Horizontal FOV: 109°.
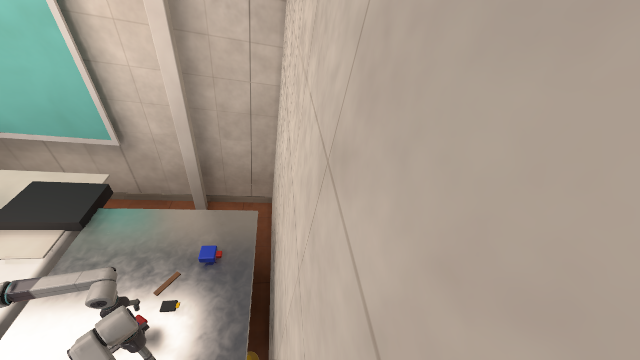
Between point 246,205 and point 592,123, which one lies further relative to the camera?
point 246,205

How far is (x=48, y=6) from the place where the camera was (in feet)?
4.646

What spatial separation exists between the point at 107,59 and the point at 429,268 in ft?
8.173

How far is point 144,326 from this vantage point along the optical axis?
0.755m

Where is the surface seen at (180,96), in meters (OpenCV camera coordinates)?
(-1.100, -0.658, 1.827)

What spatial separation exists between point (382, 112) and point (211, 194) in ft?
9.677

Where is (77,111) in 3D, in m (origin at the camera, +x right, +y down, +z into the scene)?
(-1.928, -0.545, 1.842)

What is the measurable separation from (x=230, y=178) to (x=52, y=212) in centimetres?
141.0

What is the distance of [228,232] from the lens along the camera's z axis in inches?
61.29

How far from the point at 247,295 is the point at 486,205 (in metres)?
1.439

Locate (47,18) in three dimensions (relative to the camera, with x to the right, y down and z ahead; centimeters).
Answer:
(-170.7, -101.2, 145.2)

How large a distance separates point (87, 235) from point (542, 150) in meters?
1.971

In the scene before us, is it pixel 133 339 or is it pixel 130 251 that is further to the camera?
pixel 130 251

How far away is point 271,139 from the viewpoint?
2.378 m

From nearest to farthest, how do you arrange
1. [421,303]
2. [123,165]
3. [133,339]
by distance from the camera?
[421,303], [133,339], [123,165]

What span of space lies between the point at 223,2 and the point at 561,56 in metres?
2.080

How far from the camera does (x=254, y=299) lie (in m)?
2.102

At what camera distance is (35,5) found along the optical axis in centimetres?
140.5

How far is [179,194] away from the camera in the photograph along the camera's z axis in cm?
269.8

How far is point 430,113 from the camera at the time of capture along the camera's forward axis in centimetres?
11.0

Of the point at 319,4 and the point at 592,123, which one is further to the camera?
the point at 319,4

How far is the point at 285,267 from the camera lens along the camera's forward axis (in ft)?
2.587

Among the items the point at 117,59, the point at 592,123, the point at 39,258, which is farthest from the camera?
the point at 117,59
